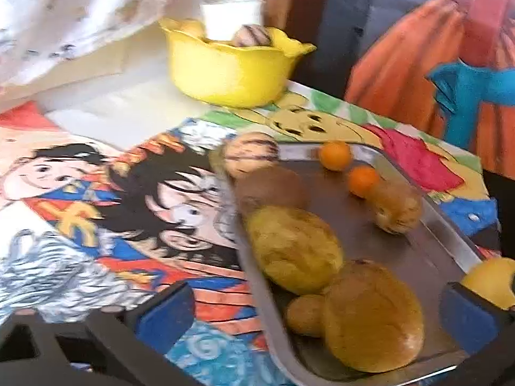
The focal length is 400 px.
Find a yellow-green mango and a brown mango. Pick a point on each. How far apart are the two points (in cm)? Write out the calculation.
Yellow-green mango: pixel (293, 249), depth ≈ 23.6 cm
Brown mango: pixel (374, 320), depth ≈ 19.3 cm
Offset in the image plane ≈ 5.2 cm
Depth offset = 23.6 - 19.3 = 4.3 cm
Total distance = √(offset in the image plane² + depth offset²) = √(5.2² + 4.3²) = 6.7 cm
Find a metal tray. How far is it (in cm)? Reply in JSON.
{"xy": [442, 239], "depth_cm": 35.2}
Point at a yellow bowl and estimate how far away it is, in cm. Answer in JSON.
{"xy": [233, 68], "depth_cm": 47.0}
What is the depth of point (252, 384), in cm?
19.2
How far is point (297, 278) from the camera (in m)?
0.24
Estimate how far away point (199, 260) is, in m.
0.27
